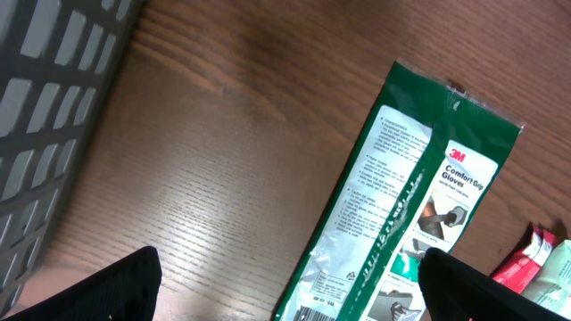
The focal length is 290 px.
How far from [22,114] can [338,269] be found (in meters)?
0.244

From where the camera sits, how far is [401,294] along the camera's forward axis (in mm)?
268

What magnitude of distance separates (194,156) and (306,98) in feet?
0.355

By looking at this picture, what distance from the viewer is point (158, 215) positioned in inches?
9.90

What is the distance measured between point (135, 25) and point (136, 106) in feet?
0.211

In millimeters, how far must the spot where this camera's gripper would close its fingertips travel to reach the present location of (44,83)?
140

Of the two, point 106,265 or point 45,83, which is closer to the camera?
point 45,83

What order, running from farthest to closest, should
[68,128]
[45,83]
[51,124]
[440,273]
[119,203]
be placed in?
[119,203]
[68,128]
[51,124]
[45,83]
[440,273]

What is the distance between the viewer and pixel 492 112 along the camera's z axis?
26.6cm

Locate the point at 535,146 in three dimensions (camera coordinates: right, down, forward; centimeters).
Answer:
(24.3, -1.4, 28.2)

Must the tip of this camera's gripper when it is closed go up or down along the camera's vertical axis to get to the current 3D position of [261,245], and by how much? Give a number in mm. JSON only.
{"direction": "down", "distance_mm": 43}

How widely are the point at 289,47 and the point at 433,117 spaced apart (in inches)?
5.51

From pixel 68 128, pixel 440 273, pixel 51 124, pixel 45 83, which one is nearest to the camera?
pixel 440 273

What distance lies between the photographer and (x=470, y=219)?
275mm

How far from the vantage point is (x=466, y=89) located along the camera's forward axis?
266mm

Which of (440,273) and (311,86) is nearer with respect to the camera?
(440,273)

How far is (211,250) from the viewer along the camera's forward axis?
0.261 meters

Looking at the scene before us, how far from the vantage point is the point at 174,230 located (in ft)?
0.836

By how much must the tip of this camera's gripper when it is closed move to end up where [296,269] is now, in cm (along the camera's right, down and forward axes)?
(0.9, 6.7, 17.4)

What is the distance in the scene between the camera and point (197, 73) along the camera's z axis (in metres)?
0.239

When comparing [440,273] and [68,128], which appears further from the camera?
[68,128]

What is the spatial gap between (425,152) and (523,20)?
0.508 feet

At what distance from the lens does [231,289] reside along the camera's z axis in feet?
0.878

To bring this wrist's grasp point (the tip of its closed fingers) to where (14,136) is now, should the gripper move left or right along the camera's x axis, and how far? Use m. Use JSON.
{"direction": "left", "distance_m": 0.123}

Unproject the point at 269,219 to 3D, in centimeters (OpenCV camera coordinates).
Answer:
(-1.7, 5.3, 26.2)

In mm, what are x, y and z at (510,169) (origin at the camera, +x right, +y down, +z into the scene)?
(219, 8, 282)

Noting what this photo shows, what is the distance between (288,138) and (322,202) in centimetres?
6.6
